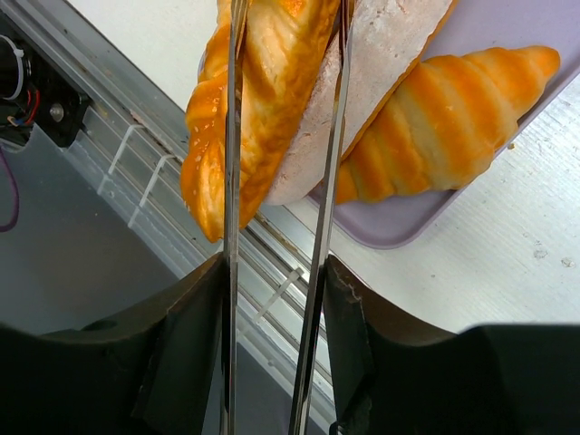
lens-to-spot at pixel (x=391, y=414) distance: 0.062m.
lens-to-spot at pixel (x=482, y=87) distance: 0.191m.
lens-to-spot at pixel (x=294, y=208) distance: 0.296m.
